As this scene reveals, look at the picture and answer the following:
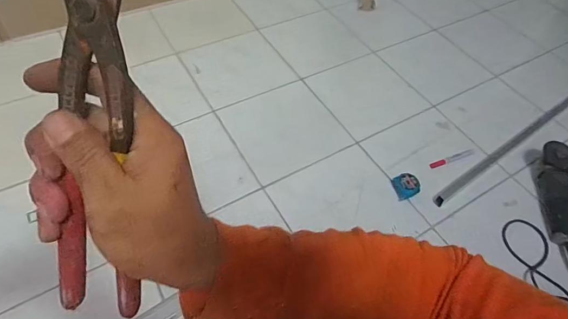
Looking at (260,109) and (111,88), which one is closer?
(111,88)

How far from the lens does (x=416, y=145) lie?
1.006 m

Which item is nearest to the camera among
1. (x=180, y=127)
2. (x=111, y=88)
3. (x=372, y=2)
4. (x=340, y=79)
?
(x=111, y=88)

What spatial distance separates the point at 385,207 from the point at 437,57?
658 millimetres

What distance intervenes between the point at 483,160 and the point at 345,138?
14.54 inches

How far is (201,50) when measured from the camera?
1.273 metres

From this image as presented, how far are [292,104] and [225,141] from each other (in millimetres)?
221

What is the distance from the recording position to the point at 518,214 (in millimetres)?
872

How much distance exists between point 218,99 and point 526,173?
2.879 ft

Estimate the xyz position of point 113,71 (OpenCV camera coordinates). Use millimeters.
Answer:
(-91, -47, 203)

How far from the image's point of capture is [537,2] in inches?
52.36

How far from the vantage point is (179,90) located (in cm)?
112.8

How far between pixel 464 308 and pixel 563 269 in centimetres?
70.8

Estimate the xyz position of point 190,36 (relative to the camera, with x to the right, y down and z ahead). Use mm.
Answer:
(-319, -423, 1290)

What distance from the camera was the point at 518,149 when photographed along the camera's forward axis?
99.6 centimetres

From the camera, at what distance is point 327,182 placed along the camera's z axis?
0.938m

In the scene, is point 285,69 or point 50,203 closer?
point 50,203

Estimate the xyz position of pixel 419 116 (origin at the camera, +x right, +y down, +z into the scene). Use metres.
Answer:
(0.380, -0.122, 1.020)

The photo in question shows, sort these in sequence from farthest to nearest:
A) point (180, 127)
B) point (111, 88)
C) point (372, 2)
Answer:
point (372, 2), point (180, 127), point (111, 88)

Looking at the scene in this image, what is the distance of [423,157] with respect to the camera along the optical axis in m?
0.993

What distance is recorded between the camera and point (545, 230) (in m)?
0.835

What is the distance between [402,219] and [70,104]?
0.790 metres

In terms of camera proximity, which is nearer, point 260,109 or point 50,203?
point 50,203
